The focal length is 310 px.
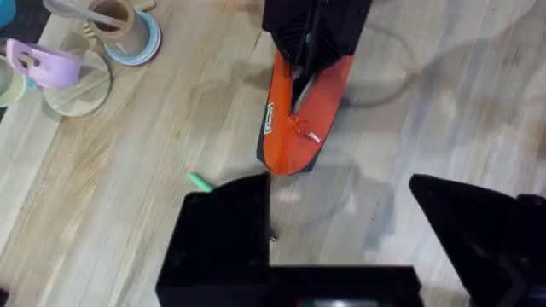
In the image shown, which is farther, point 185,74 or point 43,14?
point 43,14

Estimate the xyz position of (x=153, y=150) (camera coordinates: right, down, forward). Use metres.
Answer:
(-0.164, -0.009, 0.433)

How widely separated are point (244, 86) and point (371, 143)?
0.19 m

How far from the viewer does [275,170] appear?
0.37 metres

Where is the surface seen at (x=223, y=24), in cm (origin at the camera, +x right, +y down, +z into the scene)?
(-6.8, -19.1, 44.8)

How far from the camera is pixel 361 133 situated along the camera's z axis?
0.41 meters

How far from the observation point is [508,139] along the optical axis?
1.309 feet

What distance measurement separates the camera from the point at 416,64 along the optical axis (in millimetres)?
420

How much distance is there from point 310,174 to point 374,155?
3.44 inches

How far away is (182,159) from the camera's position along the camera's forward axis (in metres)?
0.43

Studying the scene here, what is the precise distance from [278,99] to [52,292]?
0.40 metres

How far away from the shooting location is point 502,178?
15.49 inches

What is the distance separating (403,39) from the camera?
0.43 metres

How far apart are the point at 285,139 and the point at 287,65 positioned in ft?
0.26

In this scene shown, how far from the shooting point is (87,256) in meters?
0.42

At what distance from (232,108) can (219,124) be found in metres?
0.03

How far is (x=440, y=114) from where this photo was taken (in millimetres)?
409

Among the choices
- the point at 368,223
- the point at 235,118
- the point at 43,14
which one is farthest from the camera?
the point at 43,14

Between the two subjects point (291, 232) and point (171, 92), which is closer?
point (291, 232)

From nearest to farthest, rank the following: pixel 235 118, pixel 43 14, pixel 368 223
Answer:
pixel 368 223, pixel 235 118, pixel 43 14

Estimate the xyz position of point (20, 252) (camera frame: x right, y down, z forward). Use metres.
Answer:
(-0.345, 0.133, 0.430)

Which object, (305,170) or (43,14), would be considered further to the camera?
(43,14)

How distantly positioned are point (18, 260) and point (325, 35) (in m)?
0.49
